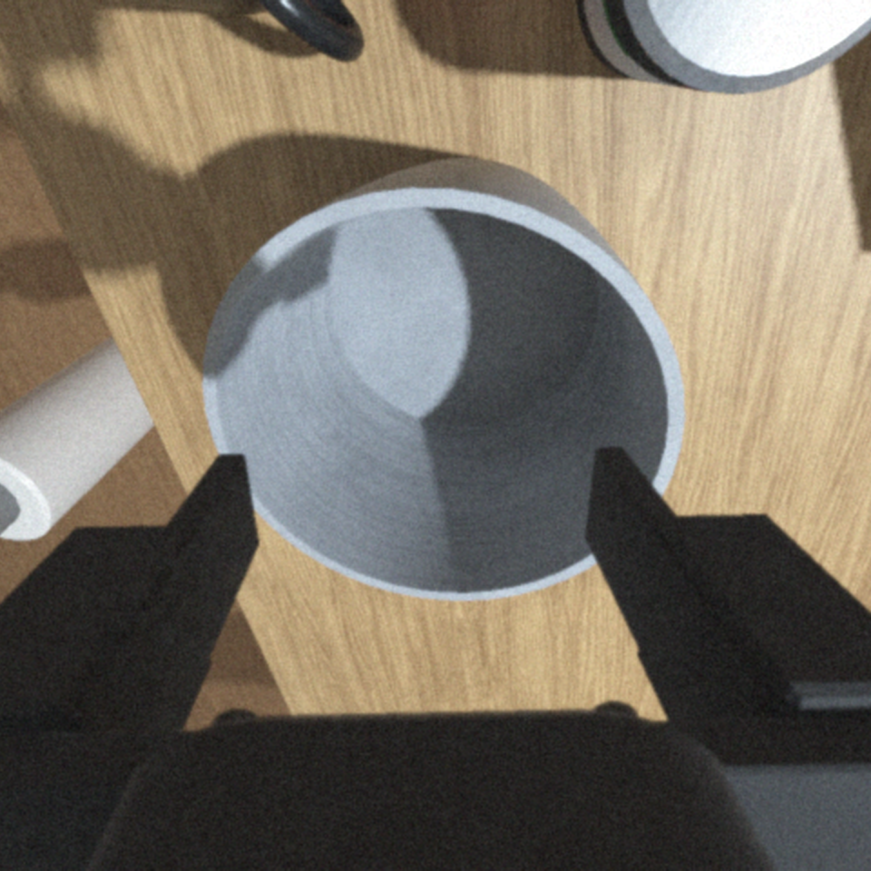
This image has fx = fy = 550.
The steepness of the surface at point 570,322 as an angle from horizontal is 0°.
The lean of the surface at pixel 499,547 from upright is 3°.
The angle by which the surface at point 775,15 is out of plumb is 90°.
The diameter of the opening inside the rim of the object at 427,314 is 158 mm.
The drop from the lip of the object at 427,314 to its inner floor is 120 mm.
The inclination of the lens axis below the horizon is 55°.
